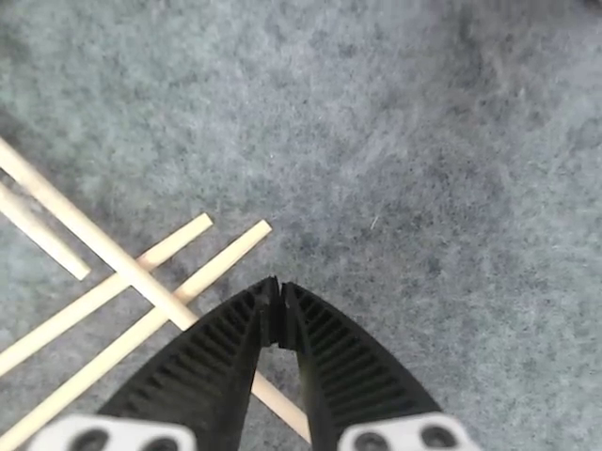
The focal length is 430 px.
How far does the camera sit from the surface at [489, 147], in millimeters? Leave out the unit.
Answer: 150
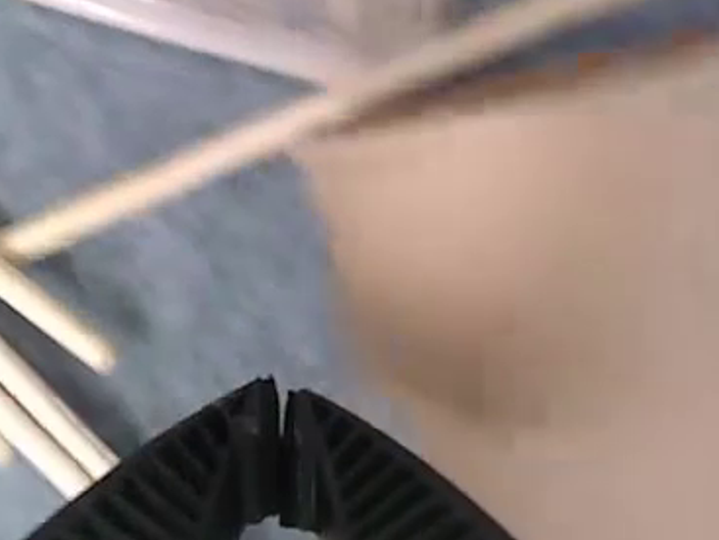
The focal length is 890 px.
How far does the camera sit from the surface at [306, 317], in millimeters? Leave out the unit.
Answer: 178
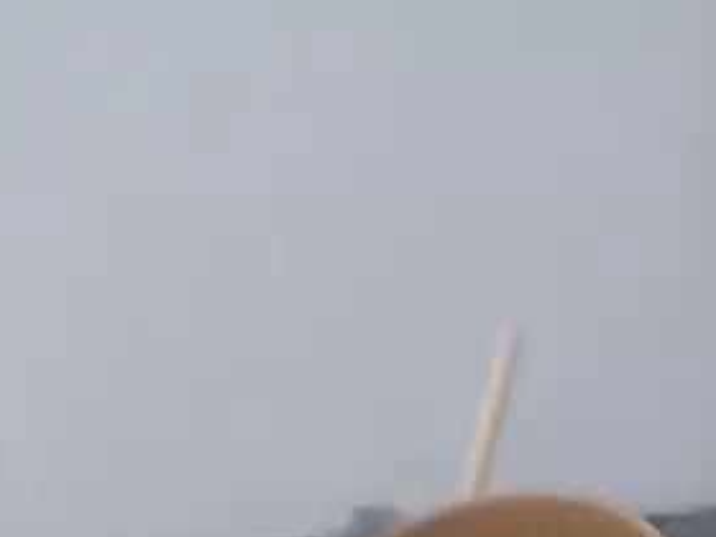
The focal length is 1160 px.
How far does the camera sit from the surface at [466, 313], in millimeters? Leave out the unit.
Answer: 558
